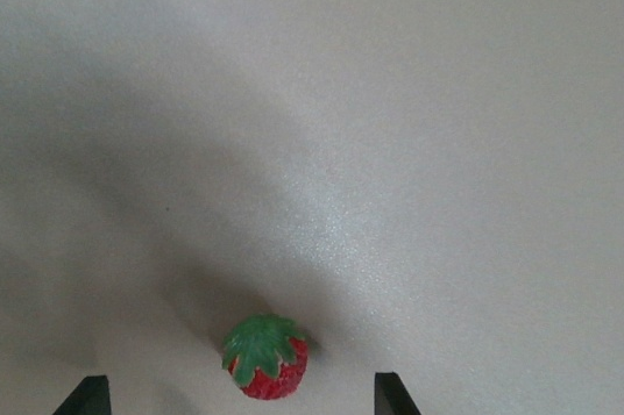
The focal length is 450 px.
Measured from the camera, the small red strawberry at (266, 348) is 0.162 meters away.
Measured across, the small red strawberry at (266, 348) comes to 0.031 meters.
